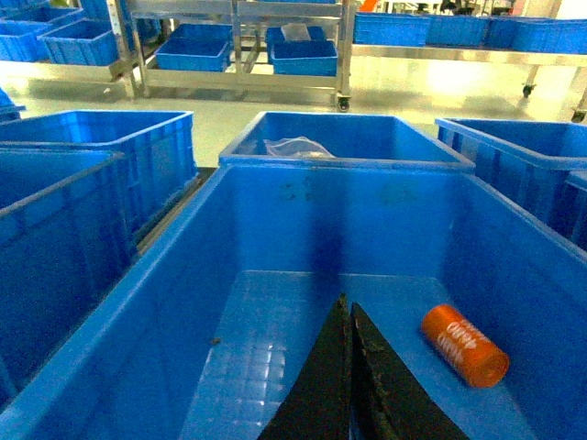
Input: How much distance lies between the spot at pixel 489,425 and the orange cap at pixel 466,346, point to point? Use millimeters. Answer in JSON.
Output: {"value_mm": 67}
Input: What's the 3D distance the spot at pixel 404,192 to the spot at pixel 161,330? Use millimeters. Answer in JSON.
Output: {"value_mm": 346}
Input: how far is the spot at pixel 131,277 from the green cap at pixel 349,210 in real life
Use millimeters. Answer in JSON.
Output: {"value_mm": null}
